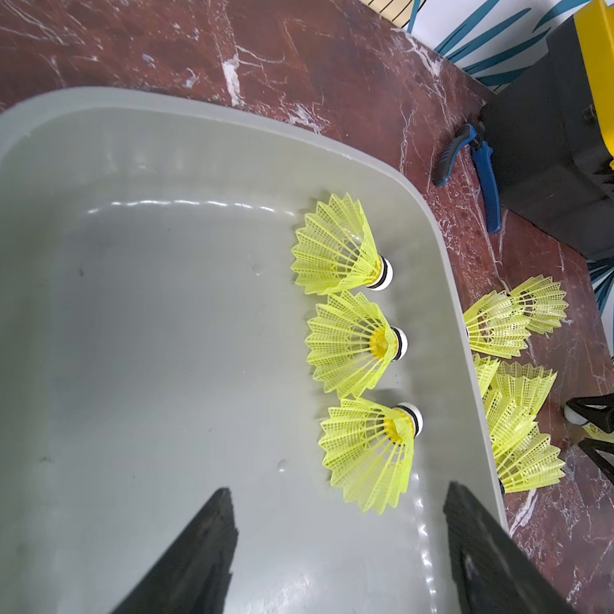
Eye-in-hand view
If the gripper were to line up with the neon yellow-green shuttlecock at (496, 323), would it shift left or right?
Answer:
right
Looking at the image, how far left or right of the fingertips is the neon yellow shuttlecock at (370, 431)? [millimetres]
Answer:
right: 21 millimetres
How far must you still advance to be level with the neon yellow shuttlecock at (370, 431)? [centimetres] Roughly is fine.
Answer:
11 centimetres
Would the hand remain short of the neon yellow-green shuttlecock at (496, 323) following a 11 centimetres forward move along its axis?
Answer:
yes
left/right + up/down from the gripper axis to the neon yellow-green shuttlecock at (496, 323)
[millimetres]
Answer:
right: 144 millimetres, down: 69 millimetres
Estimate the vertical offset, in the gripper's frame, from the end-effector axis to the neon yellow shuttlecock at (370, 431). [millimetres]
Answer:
down: 90 millimetres
